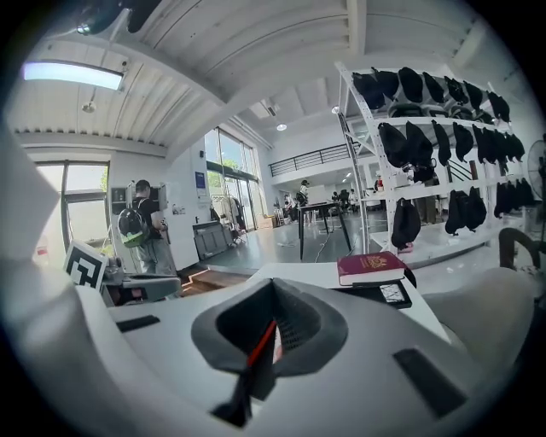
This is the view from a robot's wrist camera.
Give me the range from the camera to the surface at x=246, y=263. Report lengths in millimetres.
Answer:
around 2024 mm
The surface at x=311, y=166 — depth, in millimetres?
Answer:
around 5710 mm
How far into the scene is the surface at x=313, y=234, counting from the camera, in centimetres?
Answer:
around 302.2 cm
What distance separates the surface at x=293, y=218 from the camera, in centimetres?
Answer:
around 589.5 cm
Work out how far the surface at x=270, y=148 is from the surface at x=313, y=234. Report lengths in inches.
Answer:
around 209.6 in
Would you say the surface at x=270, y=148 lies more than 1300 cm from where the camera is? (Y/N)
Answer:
N
